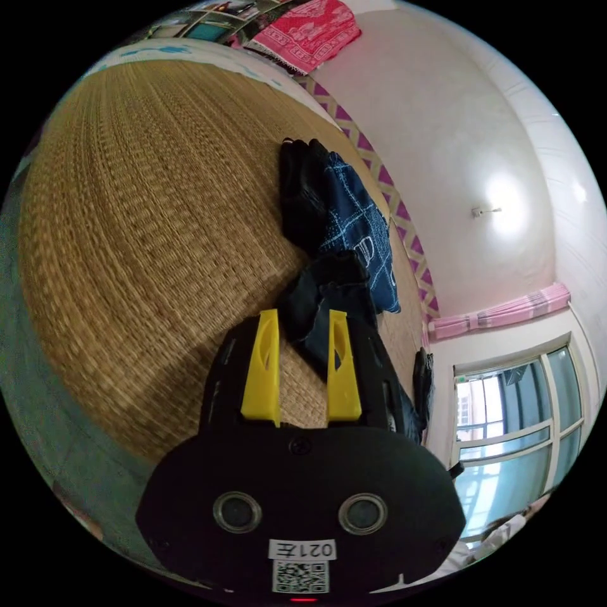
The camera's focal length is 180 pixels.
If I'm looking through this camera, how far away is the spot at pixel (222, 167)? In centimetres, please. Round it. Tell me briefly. About 18 centimetres.
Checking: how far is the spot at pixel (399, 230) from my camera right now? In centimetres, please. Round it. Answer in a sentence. It's roughly 176 centimetres from the lens.
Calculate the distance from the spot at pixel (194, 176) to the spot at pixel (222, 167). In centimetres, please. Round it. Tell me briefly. Approximately 5 centimetres.
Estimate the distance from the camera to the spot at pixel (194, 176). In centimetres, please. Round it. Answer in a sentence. Its depth is about 15 centimetres.
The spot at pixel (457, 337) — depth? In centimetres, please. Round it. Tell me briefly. Around 172 centimetres.
